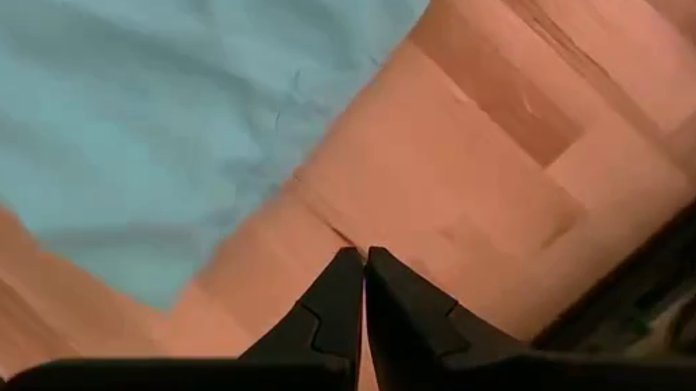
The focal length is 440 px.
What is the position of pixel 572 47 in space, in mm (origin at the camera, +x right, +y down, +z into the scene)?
(111, -74, 224)

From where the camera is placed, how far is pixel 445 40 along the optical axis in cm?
22.5

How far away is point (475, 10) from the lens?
223 millimetres

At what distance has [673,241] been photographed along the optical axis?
0.224 metres

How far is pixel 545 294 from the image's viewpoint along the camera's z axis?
9.50 inches

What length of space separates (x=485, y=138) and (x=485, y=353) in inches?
7.38

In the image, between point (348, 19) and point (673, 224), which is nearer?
point (348, 19)

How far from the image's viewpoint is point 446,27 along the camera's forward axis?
225 mm

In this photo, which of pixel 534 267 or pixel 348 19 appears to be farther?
pixel 534 267

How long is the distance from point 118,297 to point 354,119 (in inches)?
6.79

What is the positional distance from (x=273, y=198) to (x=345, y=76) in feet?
0.270

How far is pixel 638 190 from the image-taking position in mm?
232

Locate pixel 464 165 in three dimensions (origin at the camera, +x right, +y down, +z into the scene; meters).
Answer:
(0.060, -0.016, 0.234)

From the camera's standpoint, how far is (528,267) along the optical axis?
0.240 m

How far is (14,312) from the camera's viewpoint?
0.257 m

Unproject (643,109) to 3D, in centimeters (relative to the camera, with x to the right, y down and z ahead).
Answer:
(14.6, -4.3, 22.6)

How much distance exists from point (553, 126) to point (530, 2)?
0.205 ft

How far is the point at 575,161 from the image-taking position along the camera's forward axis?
23.1cm

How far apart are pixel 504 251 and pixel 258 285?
0.135 metres
